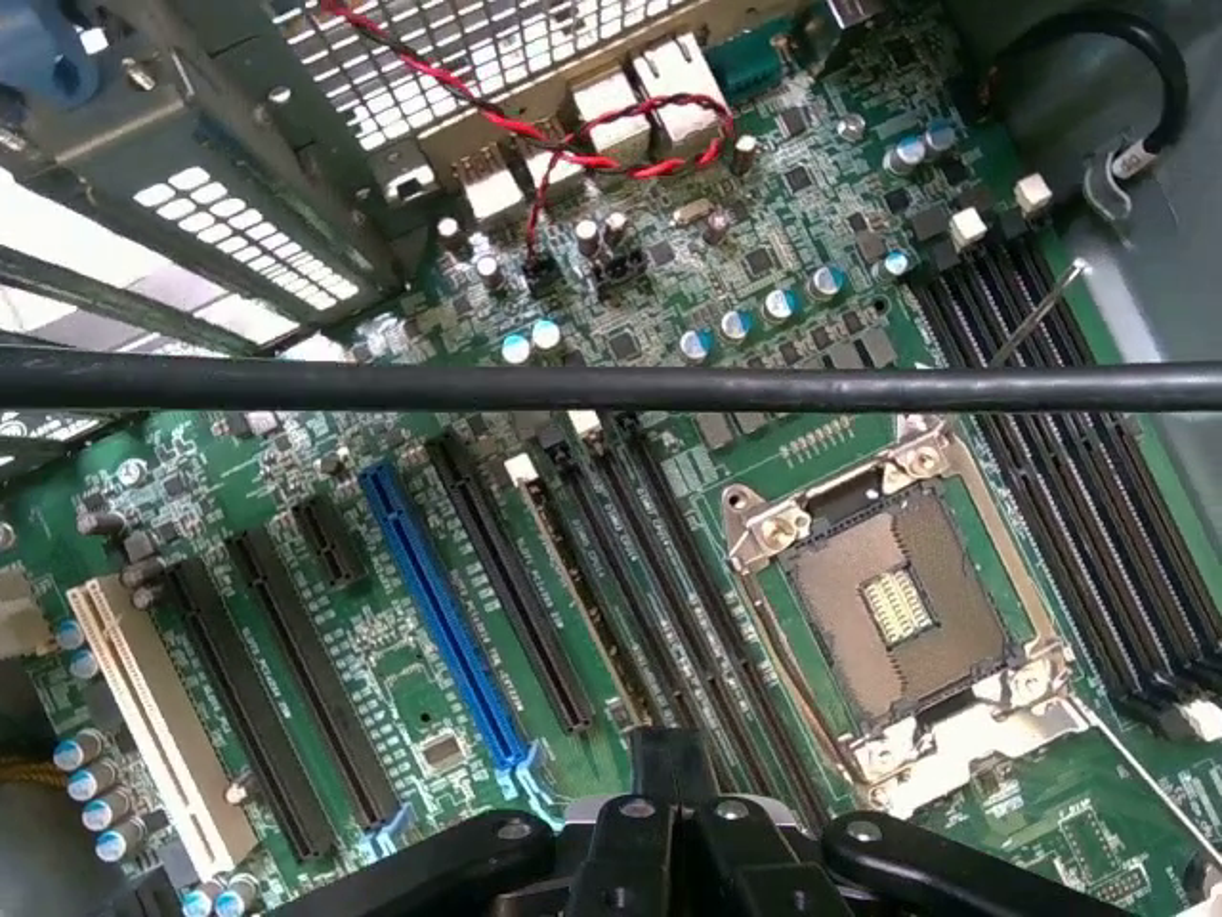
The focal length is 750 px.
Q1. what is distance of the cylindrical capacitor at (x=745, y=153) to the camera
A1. 8.1 inches

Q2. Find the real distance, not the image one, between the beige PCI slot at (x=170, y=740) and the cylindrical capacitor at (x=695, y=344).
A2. 6.9 inches

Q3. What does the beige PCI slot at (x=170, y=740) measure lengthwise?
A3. 3.3 inches

